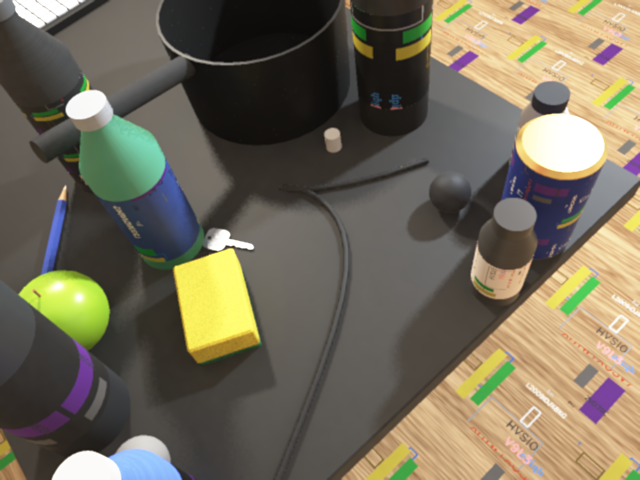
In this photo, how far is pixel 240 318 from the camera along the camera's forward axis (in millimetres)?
474

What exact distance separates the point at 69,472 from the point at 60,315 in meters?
0.213

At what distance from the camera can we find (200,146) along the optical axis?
0.639 metres

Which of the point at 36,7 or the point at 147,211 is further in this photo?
the point at 36,7

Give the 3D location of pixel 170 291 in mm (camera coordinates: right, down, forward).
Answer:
(-144, 49, 538)

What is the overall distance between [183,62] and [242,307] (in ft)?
0.814

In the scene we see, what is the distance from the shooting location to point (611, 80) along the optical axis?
57.93 inches

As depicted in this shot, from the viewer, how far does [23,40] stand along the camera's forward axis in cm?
47.7

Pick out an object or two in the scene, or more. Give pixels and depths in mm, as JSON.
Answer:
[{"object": "sponge", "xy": [215, 308], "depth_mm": 482}, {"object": "bottle", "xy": [135, 183], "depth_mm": 449}]

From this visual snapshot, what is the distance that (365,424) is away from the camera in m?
0.448

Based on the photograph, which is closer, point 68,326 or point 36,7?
point 68,326

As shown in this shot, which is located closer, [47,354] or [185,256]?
[47,354]

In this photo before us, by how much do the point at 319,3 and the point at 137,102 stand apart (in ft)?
0.888

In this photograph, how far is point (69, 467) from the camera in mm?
277

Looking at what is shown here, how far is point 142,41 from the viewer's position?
0.761 meters

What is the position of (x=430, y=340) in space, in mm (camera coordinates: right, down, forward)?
(94, 86, 479)

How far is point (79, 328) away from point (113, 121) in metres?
0.175

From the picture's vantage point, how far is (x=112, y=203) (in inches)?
18.25
